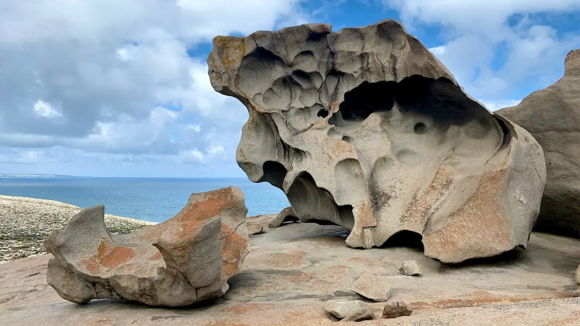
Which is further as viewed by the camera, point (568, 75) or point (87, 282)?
point (568, 75)

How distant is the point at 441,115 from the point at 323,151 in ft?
6.97

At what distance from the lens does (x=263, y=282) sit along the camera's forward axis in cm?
465

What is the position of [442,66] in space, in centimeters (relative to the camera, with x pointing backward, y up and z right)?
(-605, 140, 221)

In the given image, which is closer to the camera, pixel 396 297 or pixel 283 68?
pixel 396 297

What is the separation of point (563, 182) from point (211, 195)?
5.53 m

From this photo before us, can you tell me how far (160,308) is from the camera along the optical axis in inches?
155

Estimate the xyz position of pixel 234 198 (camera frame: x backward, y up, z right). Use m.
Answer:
(-4.83, -0.41, -0.65)

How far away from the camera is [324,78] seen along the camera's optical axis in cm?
786

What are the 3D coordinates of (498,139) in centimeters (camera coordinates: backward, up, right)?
(-603, 34, 301)

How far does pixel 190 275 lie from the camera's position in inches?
142

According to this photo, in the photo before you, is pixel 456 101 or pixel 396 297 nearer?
pixel 396 297

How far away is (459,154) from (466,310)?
3.80 m

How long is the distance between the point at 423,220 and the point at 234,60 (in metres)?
4.30

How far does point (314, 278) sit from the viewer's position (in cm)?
475

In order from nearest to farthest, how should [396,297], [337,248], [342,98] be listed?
[396,297], [337,248], [342,98]

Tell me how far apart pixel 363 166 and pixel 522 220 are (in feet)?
7.83

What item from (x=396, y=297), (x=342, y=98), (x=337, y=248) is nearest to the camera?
(x=396, y=297)

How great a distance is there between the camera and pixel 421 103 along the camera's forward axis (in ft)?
24.1

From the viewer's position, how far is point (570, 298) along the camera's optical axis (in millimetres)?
3486

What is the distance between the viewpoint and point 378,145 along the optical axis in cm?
695

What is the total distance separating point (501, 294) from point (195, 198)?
348cm

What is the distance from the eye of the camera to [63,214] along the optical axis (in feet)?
50.6
